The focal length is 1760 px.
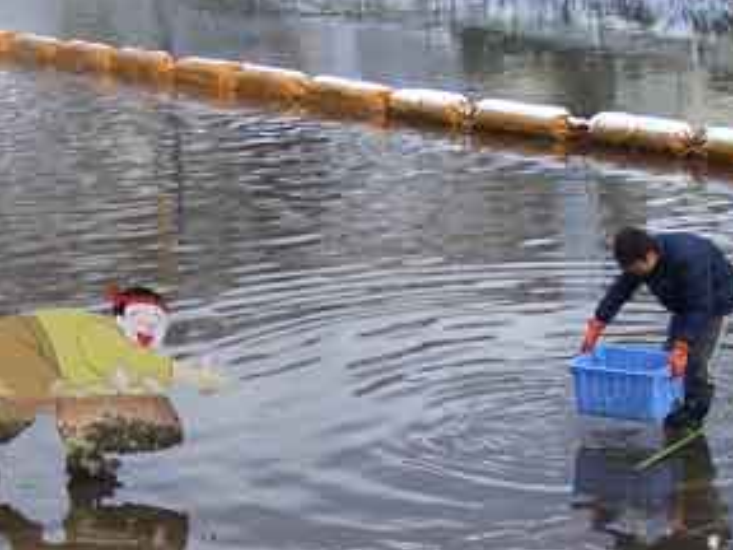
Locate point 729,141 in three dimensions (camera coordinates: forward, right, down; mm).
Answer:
(16074, 3341, -1231)

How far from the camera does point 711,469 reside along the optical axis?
7810 mm

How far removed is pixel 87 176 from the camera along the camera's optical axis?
16.6 m

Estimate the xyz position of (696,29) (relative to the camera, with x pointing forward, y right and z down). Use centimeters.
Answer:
(2983, 563, -420)

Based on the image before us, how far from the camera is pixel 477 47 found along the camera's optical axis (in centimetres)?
2792

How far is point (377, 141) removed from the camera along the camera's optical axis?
725 inches

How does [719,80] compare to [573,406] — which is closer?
[573,406]

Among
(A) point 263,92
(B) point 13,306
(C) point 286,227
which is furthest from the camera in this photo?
(A) point 263,92

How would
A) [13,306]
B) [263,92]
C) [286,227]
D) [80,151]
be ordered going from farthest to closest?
1. [263,92]
2. [80,151]
3. [286,227]
4. [13,306]

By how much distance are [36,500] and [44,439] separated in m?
0.83

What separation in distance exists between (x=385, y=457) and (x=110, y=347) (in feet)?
5.18

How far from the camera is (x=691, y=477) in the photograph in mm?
7728

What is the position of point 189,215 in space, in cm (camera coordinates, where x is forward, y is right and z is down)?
(1448, -145, -49)

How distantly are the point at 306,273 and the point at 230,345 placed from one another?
1879mm

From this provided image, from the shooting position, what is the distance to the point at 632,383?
25.8 feet

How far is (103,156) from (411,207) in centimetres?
456

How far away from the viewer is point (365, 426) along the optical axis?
8.62m

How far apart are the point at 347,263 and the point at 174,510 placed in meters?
4.92

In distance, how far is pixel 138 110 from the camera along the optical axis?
21.4 metres

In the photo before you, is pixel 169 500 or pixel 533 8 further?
pixel 533 8

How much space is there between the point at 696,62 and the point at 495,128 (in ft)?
23.9

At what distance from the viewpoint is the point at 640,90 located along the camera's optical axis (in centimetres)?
2223

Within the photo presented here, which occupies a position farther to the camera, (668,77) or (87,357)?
(668,77)
